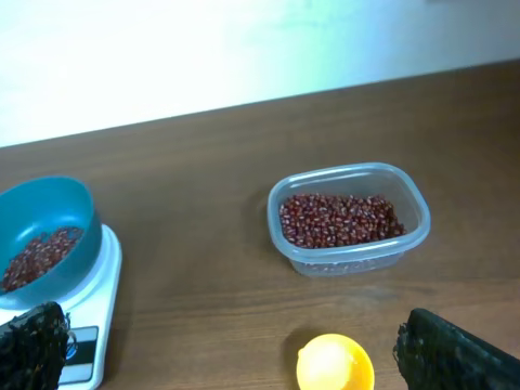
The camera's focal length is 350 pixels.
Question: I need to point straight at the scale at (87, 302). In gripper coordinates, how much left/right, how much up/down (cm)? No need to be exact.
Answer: left 18 and down 21

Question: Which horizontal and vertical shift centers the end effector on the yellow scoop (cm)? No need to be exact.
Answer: right 9 and down 20

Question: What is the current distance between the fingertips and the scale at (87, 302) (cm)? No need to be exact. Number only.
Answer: 37

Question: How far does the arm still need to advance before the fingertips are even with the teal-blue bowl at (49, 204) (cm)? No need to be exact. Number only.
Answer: 34

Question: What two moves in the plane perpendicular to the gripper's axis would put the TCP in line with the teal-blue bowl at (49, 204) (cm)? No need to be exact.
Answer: left 25 and down 13

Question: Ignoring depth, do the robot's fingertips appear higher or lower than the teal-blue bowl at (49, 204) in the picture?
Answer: lower

